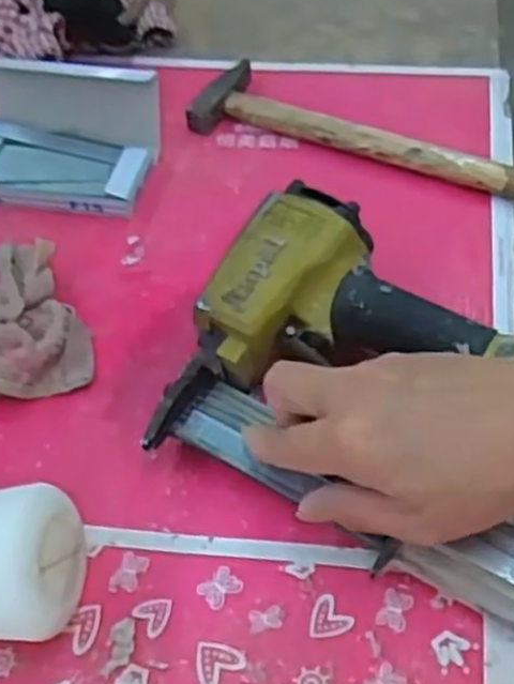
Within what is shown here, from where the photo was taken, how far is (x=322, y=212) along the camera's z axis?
46.0 cm

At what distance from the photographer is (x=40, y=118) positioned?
0.614 m

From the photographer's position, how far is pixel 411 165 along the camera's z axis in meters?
0.568

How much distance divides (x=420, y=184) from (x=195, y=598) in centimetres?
31.6

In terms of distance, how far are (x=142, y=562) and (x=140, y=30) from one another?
45.6 centimetres

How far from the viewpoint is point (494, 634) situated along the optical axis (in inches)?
14.33

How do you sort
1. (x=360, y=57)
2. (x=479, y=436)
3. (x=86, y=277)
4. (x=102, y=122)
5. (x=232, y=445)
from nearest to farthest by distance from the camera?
(x=479, y=436), (x=232, y=445), (x=86, y=277), (x=102, y=122), (x=360, y=57)

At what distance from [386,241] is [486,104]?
0.185 m

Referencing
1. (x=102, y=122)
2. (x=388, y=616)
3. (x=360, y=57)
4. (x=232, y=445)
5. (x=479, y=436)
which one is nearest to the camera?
(x=479, y=436)

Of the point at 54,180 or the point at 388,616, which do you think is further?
the point at 54,180

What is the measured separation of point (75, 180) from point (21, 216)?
44 mm

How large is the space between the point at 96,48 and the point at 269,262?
0.337m

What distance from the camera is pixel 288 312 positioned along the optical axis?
1.447ft

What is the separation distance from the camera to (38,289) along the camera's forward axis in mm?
514

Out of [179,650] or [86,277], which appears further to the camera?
[86,277]

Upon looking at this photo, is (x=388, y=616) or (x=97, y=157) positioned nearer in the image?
(x=388, y=616)

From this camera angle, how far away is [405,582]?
1.254 ft

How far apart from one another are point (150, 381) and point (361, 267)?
0.134 metres

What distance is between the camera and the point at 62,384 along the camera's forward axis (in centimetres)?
47.8

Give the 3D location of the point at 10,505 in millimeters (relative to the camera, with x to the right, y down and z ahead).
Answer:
(-107, 72, 376)

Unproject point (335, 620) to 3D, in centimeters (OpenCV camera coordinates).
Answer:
(3.5, 12.5, 37.6)

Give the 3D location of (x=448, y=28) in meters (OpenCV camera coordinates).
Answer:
(0.157, -0.257, 0.695)

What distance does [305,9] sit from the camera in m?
0.729
